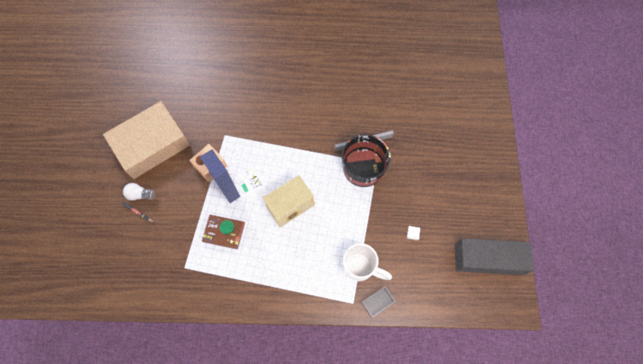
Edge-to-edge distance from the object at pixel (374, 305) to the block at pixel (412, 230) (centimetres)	13
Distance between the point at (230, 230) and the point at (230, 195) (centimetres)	9
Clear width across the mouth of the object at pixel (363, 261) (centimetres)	7
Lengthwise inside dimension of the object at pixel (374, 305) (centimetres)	6
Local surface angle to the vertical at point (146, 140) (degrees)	90
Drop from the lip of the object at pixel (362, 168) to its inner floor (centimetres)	7
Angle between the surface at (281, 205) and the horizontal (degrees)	0
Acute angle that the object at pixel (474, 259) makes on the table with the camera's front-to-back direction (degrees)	87
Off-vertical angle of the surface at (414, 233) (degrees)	90
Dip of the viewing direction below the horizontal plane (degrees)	70
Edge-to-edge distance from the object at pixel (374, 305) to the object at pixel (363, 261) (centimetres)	2
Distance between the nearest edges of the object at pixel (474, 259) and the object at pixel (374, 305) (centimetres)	17
